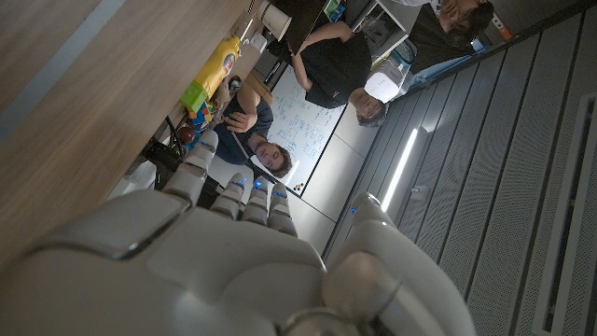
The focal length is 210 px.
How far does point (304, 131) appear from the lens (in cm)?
214.3

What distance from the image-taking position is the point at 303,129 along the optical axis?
2140 millimetres

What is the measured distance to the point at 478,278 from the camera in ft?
3.784

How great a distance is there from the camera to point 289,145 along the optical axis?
6.882 feet

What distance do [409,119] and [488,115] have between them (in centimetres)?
76.1

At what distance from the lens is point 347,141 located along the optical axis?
253.9 centimetres

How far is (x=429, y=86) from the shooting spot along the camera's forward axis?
230.9 centimetres

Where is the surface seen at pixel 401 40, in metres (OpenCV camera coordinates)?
(0.853, -0.975, 1.646)

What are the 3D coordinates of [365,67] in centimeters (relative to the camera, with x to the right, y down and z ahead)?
(49.6, -68.2, 144.8)

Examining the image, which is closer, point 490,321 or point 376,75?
point 490,321

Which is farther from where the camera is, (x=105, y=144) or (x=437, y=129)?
(x=437, y=129)

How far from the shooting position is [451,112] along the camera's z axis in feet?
6.199

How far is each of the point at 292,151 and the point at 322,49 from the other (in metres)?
0.929

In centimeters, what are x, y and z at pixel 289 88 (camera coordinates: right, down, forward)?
(-4.9, -79.7, 209.9)

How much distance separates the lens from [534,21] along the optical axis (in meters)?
1.638

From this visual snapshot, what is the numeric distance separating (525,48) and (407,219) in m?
1.533

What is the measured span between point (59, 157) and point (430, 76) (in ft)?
9.443

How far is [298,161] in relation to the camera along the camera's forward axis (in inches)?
83.73

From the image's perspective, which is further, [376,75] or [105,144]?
[376,75]

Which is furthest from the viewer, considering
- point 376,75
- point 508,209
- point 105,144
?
point 376,75

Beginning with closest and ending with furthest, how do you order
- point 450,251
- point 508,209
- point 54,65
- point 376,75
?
1. point 54,65
2. point 508,209
3. point 450,251
4. point 376,75

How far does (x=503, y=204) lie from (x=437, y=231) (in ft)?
1.273

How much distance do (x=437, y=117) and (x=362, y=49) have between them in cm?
112.6
